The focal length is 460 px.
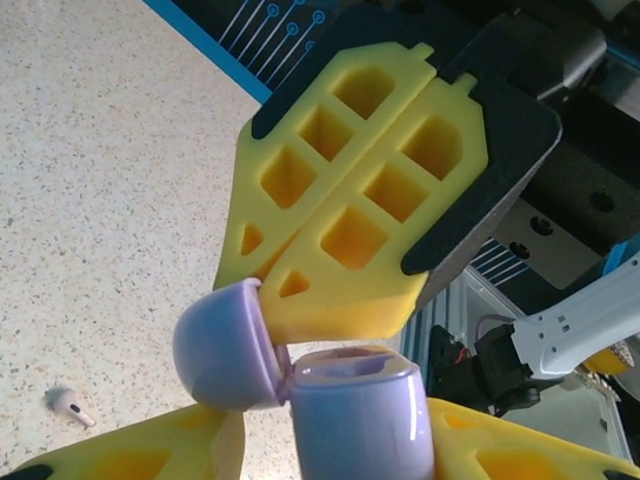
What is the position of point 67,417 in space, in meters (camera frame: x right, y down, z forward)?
(-0.176, 0.123, 0.312)

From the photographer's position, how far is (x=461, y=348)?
2.207ft

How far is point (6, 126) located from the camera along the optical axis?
0.397m

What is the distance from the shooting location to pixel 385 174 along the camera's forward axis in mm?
91

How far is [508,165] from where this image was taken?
82 mm

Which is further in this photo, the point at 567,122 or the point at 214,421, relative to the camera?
the point at 567,122

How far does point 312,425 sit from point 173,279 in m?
0.388

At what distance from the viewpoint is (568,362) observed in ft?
1.546

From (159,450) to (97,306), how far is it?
335 millimetres

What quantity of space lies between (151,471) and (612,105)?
114mm

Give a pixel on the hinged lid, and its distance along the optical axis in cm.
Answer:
(225, 348), 6.9 cm

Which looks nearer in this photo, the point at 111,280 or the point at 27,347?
the point at 27,347

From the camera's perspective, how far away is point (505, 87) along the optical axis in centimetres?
8.6

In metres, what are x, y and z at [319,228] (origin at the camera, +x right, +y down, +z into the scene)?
(0.000, -0.002, 0.089)

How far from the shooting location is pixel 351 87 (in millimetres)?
97

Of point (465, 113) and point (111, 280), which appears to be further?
point (111, 280)

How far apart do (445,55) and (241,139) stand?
0.147ft

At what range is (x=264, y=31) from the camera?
0.682 m
